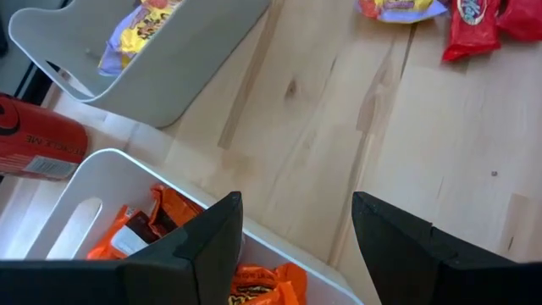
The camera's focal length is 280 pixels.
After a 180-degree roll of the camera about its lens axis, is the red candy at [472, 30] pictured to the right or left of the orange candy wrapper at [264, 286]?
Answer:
left
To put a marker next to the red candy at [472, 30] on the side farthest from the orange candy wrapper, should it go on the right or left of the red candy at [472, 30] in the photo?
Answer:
right
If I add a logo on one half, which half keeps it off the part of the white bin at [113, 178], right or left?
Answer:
right
